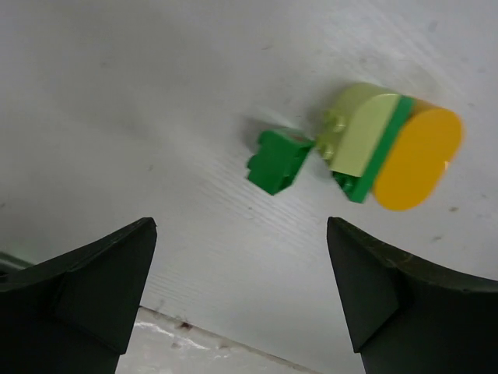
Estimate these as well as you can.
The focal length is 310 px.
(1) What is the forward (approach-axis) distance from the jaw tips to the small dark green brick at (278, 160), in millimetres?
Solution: 34 millimetres
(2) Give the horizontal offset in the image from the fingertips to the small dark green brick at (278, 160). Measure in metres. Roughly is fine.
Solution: right: 0.02 metres
